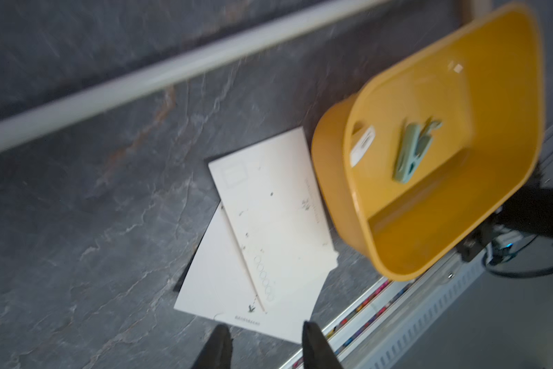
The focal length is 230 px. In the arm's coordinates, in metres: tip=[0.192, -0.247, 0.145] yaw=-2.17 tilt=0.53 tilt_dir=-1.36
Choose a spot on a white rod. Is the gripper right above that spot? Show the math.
White rod: at (27, 127)
Spot straight below the gripper: (211, 254)
Gap right in the picture: about -0.114 m
Gap up in the picture: about 0.091 m
Picture right, in the arm's axes = (cos(yaw), sin(yaw)) = (cos(-2.17), sin(-2.17)) = (-0.564, -0.826)
Picture up, in the arm's axes = (-sin(yaw), cos(yaw)) = (0.826, -0.564)
Move = gap right * picture right + gap up * picture up = -0.114 * (-0.564, -0.826) + 0.091 * (0.826, -0.564) = (0.139, 0.043) m
Goal = tip + move = (0.192, -0.247) + (0.139, 0.043) = (0.331, -0.204) m
Distance to move = sqrt(0.139^2 + 0.043^2) = 0.145 m
Lined up (within 0.02 m)? 0.145 >= 0.02, so no
